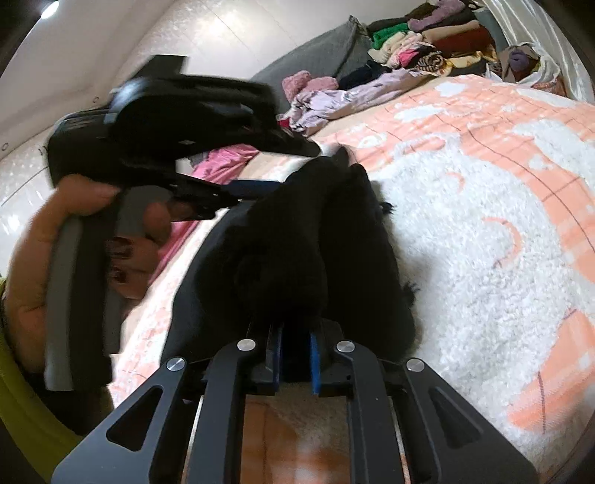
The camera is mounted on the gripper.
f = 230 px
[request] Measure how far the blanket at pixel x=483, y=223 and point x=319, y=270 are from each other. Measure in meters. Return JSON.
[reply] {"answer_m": 0.126}
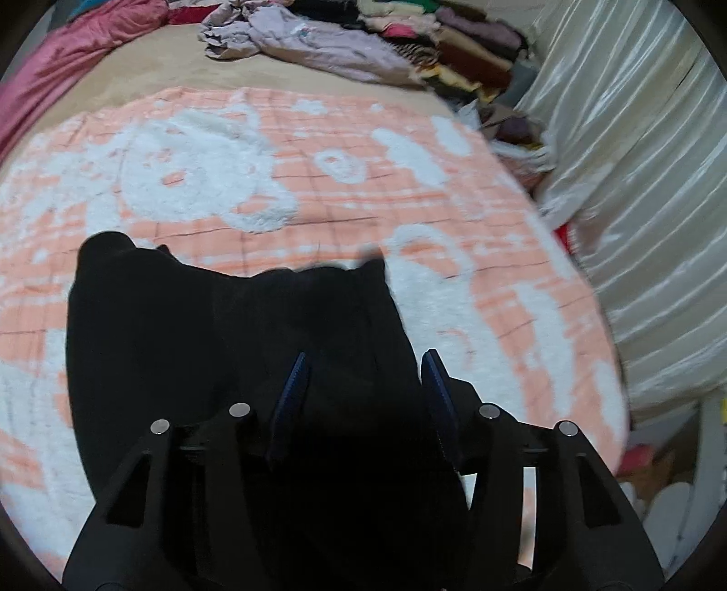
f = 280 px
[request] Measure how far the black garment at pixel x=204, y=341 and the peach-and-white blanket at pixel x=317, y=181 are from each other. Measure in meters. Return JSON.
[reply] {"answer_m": 0.199}
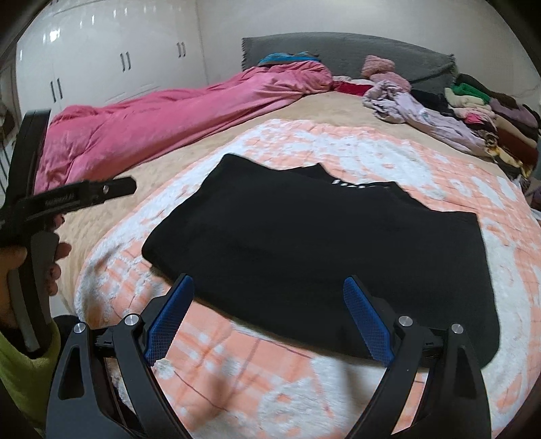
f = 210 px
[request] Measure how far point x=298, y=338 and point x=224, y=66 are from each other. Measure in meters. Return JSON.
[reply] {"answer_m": 2.889}
